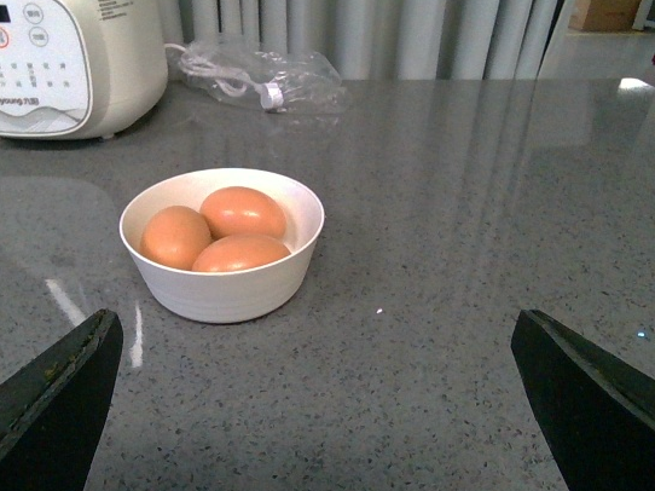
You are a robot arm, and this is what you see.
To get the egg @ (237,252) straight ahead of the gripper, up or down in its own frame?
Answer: down
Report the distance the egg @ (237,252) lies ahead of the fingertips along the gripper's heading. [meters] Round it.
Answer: about 0.13 meters
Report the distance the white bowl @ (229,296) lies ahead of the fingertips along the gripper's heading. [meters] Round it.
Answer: about 0.12 meters
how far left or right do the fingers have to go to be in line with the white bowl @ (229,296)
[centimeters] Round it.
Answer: 3 centimeters to the left
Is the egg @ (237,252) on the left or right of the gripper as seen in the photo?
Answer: left
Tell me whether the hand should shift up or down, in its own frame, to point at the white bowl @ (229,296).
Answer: down
